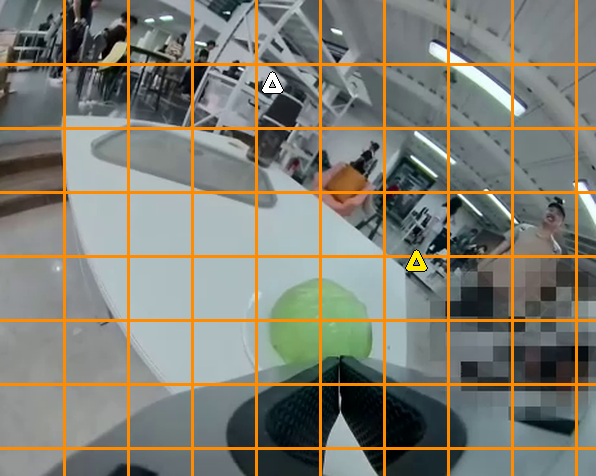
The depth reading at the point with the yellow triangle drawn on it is 2.99 m.
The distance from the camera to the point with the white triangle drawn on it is 2.18 m.
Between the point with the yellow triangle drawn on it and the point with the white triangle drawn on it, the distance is 3.48 m.
